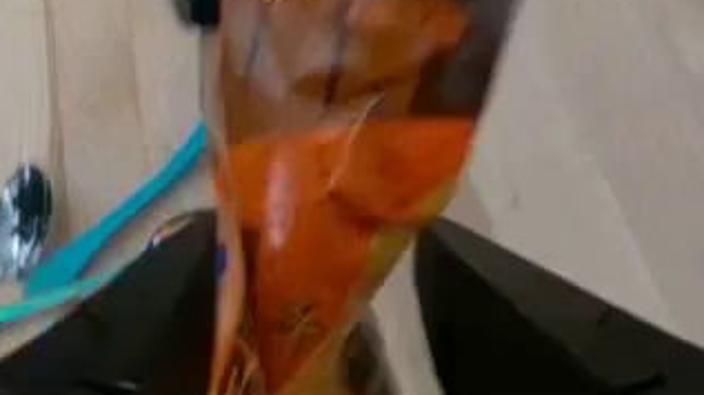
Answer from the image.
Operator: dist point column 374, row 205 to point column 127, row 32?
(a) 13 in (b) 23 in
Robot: a
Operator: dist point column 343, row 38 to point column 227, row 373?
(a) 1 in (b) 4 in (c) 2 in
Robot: c
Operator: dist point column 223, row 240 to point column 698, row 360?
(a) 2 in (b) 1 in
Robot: a
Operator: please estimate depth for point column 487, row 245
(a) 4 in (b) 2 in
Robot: a
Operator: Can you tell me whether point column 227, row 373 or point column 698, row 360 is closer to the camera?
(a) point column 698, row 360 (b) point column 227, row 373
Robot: a
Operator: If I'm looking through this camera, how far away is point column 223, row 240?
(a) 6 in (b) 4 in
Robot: b
